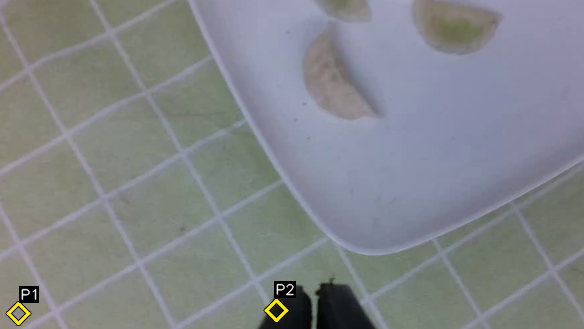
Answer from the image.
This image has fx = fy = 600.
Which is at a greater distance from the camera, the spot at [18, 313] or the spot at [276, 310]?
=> It's the spot at [18, 313].
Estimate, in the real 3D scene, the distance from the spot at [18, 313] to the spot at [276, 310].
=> Looks like 25.6 cm.
